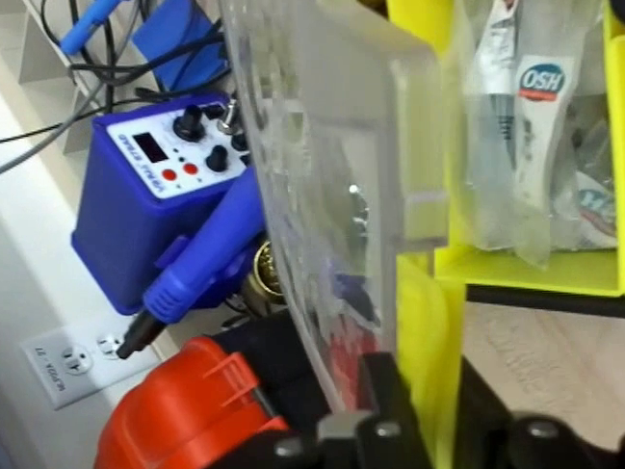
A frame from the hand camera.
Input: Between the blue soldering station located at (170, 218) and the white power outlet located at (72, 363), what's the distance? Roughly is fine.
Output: 23 cm
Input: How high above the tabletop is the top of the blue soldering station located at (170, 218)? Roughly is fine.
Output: 15 cm
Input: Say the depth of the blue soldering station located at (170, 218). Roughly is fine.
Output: 54 cm
